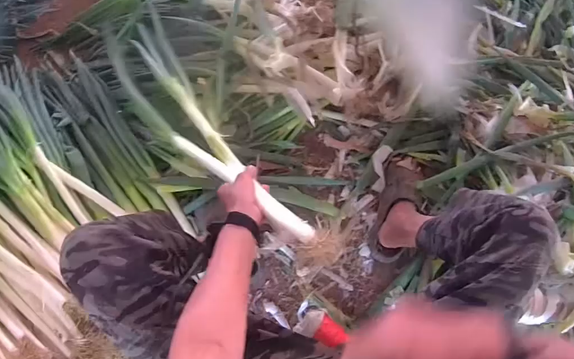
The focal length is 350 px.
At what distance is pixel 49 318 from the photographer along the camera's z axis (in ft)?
1.801

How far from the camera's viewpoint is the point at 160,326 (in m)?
0.396

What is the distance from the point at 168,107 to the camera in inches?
33.09

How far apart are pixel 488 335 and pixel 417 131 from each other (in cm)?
71.2

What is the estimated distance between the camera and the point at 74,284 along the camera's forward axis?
0.371 meters

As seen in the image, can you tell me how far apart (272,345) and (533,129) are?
0.769 m

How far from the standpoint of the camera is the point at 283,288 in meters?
0.818

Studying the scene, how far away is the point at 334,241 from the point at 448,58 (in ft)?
1.990

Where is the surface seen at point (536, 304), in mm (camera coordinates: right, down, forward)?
(455, 211, 476)

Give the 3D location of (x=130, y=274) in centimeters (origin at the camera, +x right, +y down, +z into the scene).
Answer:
(-20.2, 12.0, 40.4)

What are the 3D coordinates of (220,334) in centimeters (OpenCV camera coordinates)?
(-7.4, 17.2, 35.5)

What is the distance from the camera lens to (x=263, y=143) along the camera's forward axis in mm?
898

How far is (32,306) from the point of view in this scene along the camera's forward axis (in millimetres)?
545

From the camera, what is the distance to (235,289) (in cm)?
41.7

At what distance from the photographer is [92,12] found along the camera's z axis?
98.6 cm
